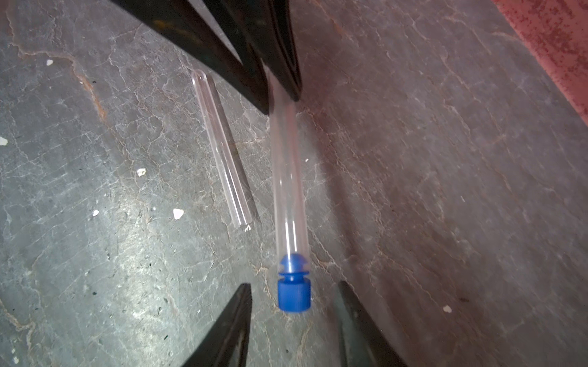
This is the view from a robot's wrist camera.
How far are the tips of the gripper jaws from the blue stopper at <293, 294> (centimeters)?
0.8 cm
